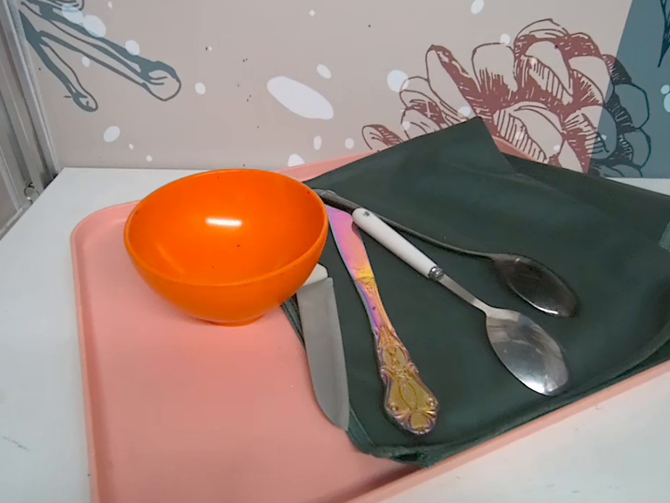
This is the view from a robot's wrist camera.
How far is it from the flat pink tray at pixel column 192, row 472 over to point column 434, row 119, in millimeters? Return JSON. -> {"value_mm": 362}
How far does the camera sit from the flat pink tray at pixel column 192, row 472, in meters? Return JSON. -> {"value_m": 0.208}
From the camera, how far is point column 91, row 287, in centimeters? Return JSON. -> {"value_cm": 30.4}
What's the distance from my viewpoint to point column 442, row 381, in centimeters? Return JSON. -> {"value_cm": 24.9}
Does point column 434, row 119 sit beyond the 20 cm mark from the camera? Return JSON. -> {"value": true}
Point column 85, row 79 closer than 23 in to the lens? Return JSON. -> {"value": true}
